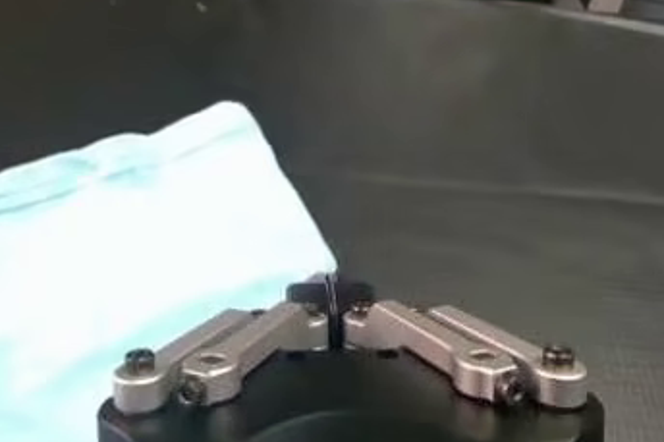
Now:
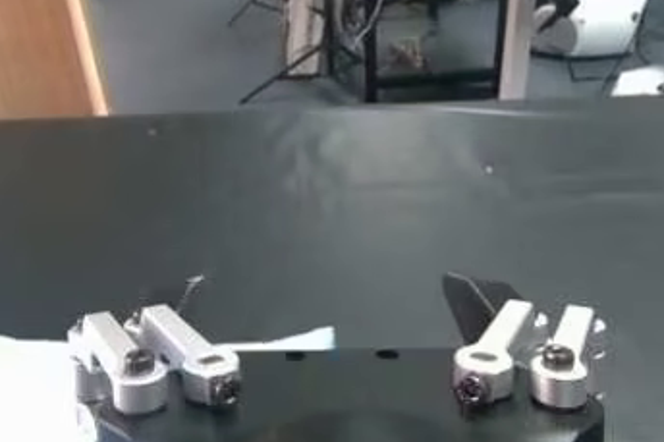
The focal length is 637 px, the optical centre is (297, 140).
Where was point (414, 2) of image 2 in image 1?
out of view
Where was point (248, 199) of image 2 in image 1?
[363, 188]
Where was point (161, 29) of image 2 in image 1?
out of view
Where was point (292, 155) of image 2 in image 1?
[437, 96]
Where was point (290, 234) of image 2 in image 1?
[445, 289]
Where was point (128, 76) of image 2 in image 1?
out of view
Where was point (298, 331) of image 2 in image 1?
out of view
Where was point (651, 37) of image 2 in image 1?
out of view
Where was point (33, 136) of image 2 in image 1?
out of view
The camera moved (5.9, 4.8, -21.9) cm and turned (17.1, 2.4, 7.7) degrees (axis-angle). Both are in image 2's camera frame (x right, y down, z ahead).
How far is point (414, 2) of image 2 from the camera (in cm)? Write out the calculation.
Same point in image 1: out of view, so can't triangulate
Depth ≈ 356.4 cm
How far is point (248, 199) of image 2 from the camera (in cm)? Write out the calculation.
Same point in image 1: (363, 188)
Lens distortion: small
With the camera's turn undone = (363, 188) rotated by (-17.1, -2.4, -7.7) degrees = (359, 380)
Disparity in y = 380 - 199 = 181 px
Pixels from centre = 380 - 140 = 240 px
Depth = (focal length × move down - pixels from centre × move ahead) / disparity = (637 × 4.8 - 240 × (-21.9)) / 181 = (3057.6 - (-5256)) / 181 = 8313.6 / 181 = 45.9 cm
